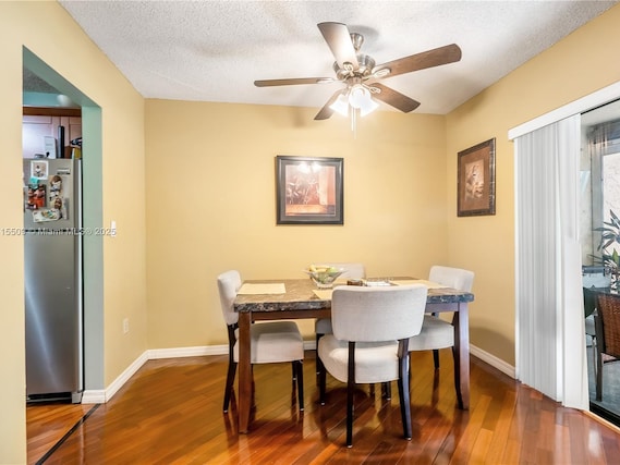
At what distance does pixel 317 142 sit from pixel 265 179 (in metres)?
0.67

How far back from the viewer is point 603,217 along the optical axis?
2065mm

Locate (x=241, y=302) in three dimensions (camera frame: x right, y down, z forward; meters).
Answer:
(-0.39, 0.40, 1.93)

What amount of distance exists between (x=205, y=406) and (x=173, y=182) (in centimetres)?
204

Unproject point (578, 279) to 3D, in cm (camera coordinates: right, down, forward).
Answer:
(175, 31, 208)

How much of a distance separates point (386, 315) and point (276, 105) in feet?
8.26

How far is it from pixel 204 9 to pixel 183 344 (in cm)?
283

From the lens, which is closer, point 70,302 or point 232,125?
point 70,302

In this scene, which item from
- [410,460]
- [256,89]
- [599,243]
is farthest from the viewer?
[256,89]

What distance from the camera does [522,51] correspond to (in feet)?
7.61

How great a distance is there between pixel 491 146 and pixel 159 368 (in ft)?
11.7

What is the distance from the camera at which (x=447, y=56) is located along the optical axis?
173 centimetres

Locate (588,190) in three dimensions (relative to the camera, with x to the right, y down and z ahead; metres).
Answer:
(1.89, -0.29, 2.15)

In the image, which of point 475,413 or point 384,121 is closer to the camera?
point 475,413

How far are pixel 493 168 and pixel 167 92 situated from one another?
304 cm

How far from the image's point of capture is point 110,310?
2506 mm

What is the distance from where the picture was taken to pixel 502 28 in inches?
81.1

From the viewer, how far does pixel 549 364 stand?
2.26m

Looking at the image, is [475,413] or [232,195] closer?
[475,413]

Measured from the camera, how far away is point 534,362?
7.86 feet

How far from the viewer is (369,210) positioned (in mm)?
3540

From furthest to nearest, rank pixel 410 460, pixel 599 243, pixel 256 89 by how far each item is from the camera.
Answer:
pixel 256 89 > pixel 599 243 > pixel 410 460

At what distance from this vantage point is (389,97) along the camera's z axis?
2297 millimetres
